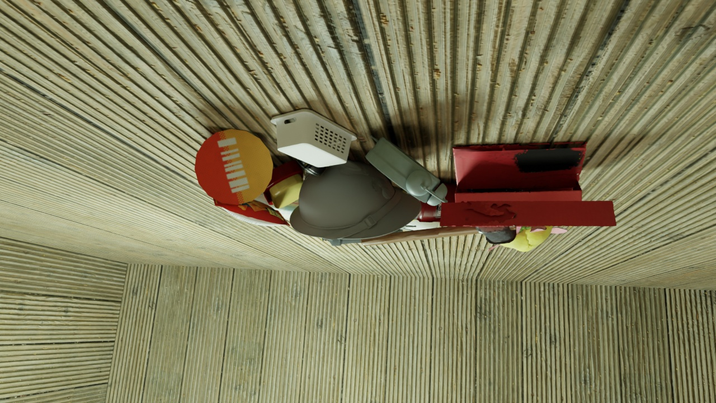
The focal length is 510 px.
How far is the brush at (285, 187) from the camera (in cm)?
103.8
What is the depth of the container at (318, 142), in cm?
80.7
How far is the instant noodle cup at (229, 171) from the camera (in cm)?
89.9
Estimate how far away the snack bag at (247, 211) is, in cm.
100.3
